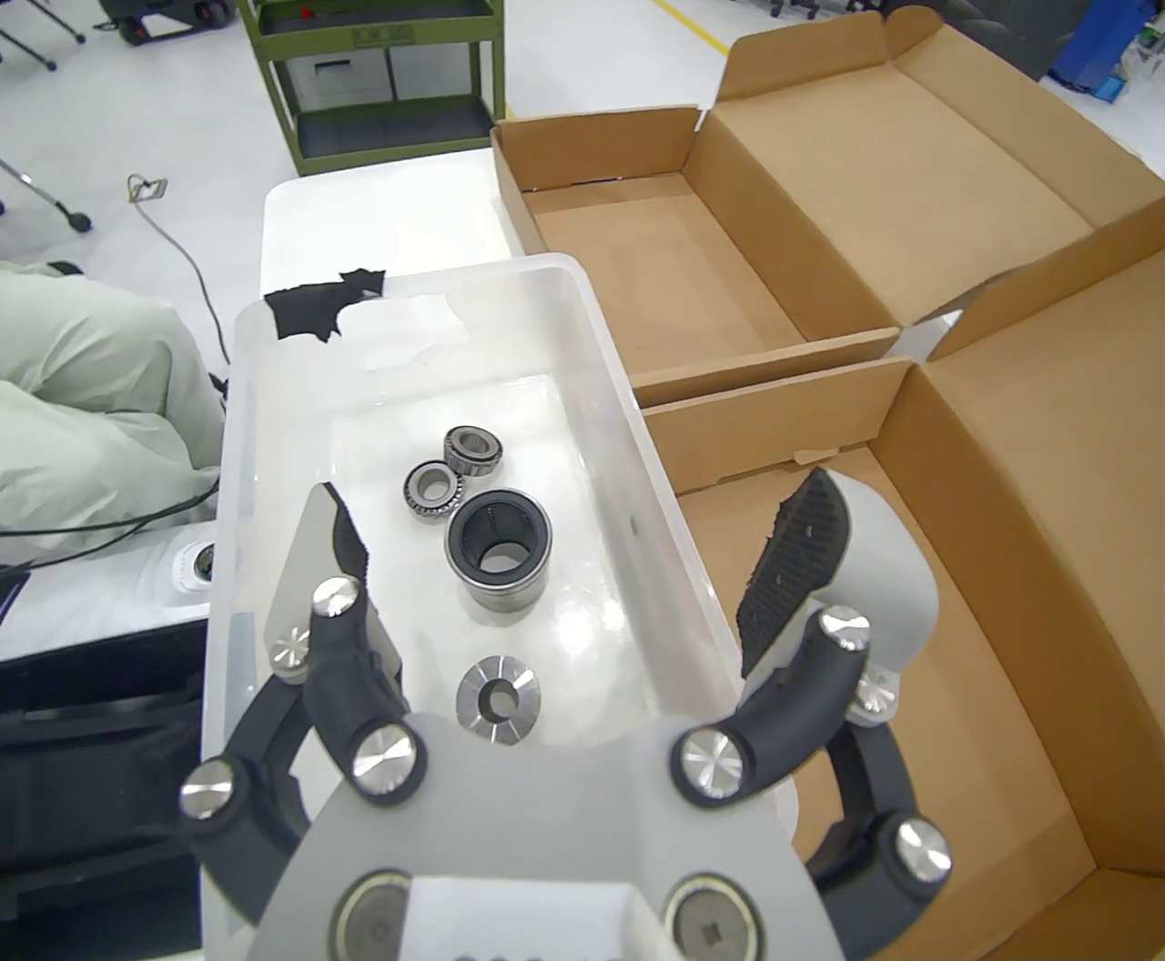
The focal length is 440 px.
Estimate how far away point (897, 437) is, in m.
0.28
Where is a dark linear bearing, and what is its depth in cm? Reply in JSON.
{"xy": [495, 519], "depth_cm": 23.2}
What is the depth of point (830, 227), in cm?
31.9
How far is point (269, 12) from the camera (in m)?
1.06
